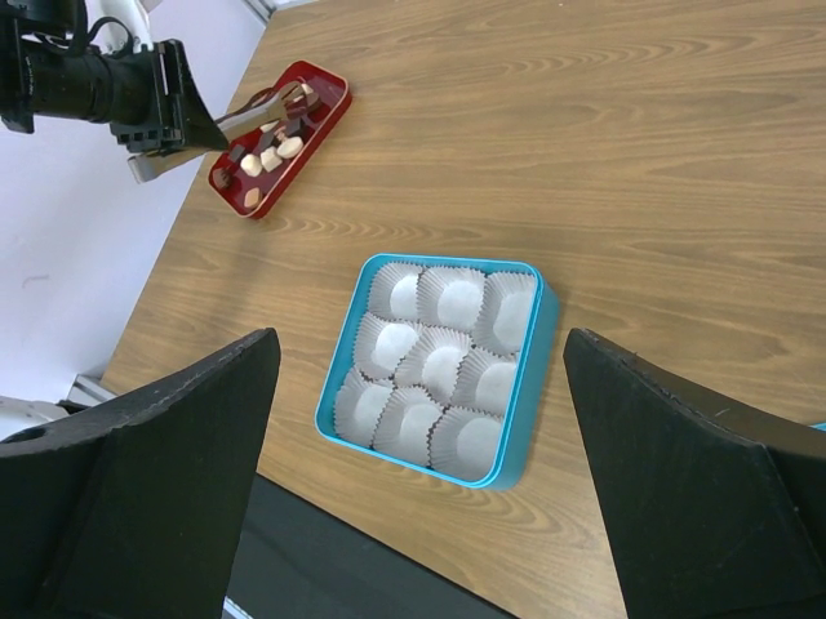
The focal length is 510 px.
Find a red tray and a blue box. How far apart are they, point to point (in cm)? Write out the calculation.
Red tray: pixel (331, 87), depth ≈ 73.1 cm
Blue box: pixel (520, 415), depth ≈ 40.3 cm
Offset across the image ≈ 46.2 cm
Depth offset = 73.1 − 40.3 = 32.8 cm
Straight-line distance = √(offset across the image² + depth offset²) = √(46.2² + 32.8²) = 56.7 cm
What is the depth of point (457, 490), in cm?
44.0
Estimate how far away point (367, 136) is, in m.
0.657
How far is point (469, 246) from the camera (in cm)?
51.9
